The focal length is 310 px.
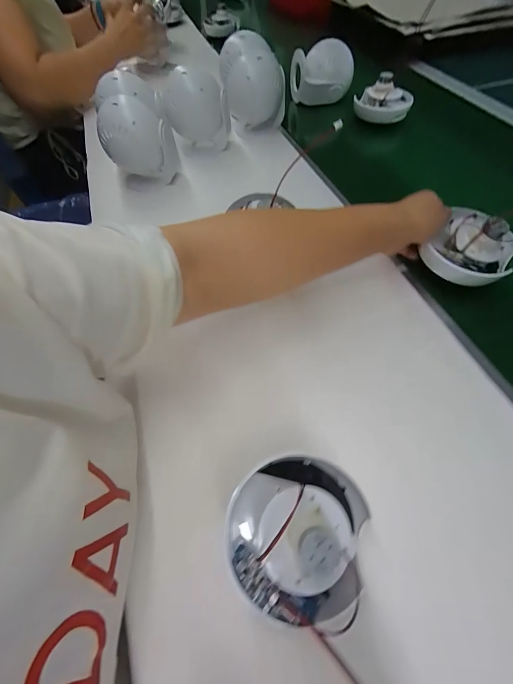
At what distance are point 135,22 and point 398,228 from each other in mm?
873

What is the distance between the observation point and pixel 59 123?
2.662 feet

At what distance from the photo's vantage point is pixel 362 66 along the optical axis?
911 mm

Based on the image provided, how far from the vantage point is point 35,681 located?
14.5 cm

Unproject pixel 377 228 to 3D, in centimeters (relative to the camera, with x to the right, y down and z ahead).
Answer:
(12.3, -11.6, 31.3)

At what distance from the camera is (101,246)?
200 mm

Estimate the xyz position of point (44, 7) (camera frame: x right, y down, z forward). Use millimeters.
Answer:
(-486, -765, 702)

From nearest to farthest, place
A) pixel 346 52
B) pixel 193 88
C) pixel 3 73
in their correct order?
pixel 193 88 < pixel 346 52 < pixel 3 73

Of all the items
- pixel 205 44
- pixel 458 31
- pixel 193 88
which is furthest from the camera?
pixel 205 44

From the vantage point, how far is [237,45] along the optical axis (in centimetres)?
60.4

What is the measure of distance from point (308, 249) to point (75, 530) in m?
0.280

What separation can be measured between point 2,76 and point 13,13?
132 mm

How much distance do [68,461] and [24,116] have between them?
99.0 cm

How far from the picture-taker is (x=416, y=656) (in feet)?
0.889

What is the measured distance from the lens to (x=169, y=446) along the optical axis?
0.328m

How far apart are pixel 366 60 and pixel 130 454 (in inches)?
46.77

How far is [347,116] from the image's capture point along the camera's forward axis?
69.3 centimetres

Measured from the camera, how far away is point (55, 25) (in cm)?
72.5

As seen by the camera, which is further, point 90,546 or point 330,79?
point 330,79

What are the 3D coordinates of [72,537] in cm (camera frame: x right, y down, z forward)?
(-10.3, 10.9, 17.1)

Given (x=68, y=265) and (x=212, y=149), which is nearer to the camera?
(x=68, y=265)

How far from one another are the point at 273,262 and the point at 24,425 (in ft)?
0.726

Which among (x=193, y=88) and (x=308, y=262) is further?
(x=193, y=88)
